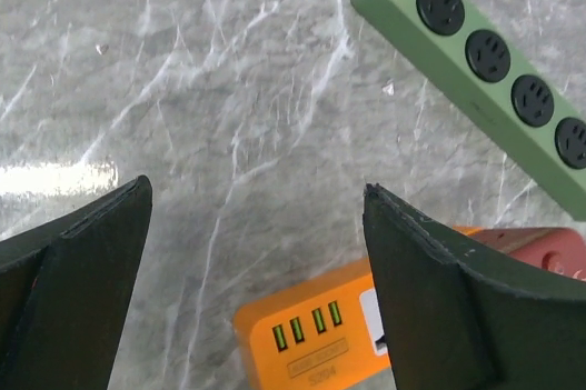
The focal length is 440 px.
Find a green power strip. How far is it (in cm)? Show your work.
Pixel: (409, 1)
Edge pixels: (472, 120), (527, 62)
Size in the image = sqrt((527 - 472)**2 + (120 - 62)**2) = 80 px
True size ~ 5.3 cm
Depth = focal length * true size / size in the image = 440 * 5.3 / 80 = 29.1 cm
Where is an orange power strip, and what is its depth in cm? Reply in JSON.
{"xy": [310, 338], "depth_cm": 20.9}
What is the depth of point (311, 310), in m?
0.211
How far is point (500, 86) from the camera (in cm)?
28.3
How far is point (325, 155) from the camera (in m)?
0.266
